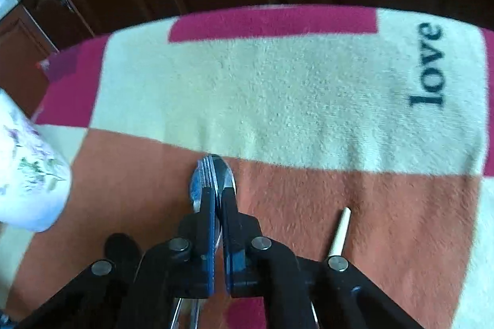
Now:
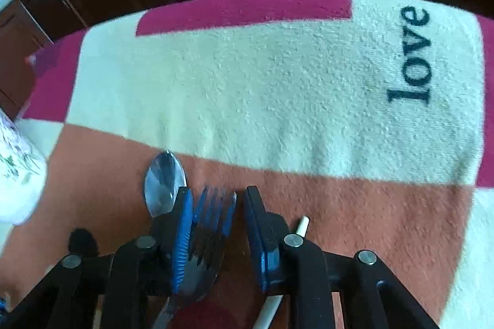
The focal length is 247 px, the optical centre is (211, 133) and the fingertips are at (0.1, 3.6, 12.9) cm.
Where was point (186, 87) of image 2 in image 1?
[225, 94]
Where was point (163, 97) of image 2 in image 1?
[200, 103]
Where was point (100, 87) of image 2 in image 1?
[128, 93]
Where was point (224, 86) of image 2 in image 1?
[265, 93]
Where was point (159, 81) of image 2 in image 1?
[195, 87]
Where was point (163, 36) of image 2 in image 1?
[198, 43]
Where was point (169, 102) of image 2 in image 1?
[208, 107]
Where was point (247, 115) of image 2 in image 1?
[288, 119]
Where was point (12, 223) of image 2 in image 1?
[34, 230]
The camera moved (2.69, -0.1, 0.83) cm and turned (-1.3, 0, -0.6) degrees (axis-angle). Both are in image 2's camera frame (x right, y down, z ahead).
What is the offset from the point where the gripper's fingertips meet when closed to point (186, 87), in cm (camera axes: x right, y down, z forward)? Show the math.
Same point in image 1: (225, 94)
Lens distortion: small
Without the rotation = (225, 94) rotated by (1.3, 0, 0.6) degrees = (225, 88)
Disparity in x = 225 - 186 = 39 px
Pixels from centre = 225 - 211 = 14 px
Depth = (focal length · move right - pixels from centre · move ahead) / disparity = (247 · 2.69 - 14 · 0.83) / 39 = (664.43 - 11.62) / 39 = 652.81 / 39 = 16.7 cm
Right of the camera = (x - centre x) · depth / focal length = (186 - 211) · 16.7 / 247 = -1.7 cm
Down from the camera = (y - centre y) · depth / focal length = (87 - 133) · 16.7 / 247 = -3.1 cm
From the fingertips = (right, down, depth) - fingertips = (-1.7, -3.1, 16.7) - (0.1, 3.6, 12.9) = (-1.8, -6.7, 3.8) cm
Between the fingers? no
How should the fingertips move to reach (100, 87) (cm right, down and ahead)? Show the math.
Same point in image 1: (128, 93)
Lens distortion: too large to triangulate
Depth ≈ 20.8 cm
Right of the camera ≈ -10.3 cm
Down from the camera ≈ -4.3 cm
From the fingertips = (right, down, depth) - fingertips = (-10.3, -4.3, 20.8) - (0.1, 3.6, 12.9) = (-10.4, -7.9, 7.9) cm
Between the fingers? no
